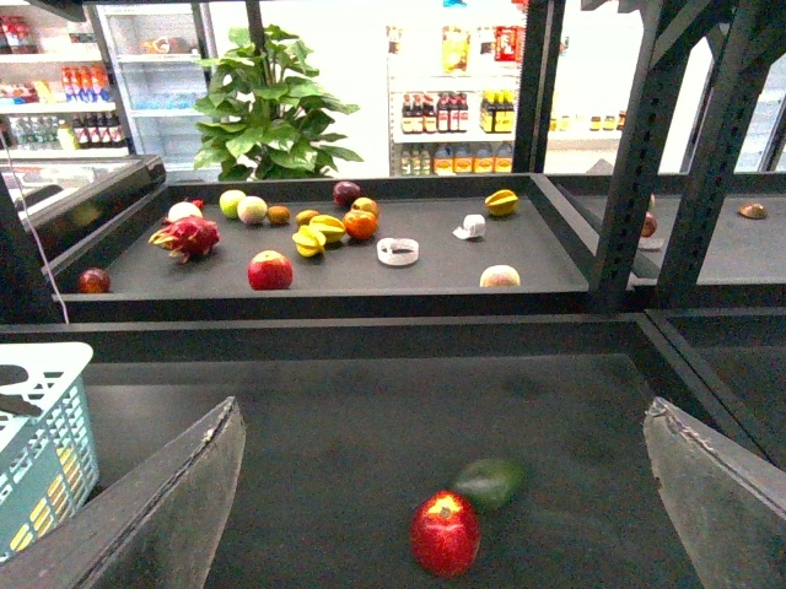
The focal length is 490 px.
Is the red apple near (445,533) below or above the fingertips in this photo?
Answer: below
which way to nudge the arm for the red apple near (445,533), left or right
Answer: right
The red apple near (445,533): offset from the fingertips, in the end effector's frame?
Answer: 43 mm right; 380 mm down; 232 mm forward
